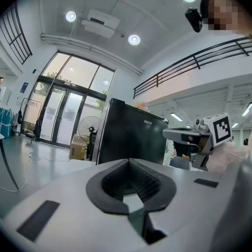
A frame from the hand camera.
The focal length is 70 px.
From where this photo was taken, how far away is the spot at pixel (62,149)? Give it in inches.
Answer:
Its depth is about 95.9 inches.
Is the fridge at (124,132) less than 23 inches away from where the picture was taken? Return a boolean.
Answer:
True
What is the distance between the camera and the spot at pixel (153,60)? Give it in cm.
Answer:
307.5 centimeters, roughly.
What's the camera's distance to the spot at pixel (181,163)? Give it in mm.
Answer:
The depth is 1052 millimeters.
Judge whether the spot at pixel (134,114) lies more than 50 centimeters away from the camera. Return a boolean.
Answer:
False
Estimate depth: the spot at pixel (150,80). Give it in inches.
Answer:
Looks like 116.1 inches.
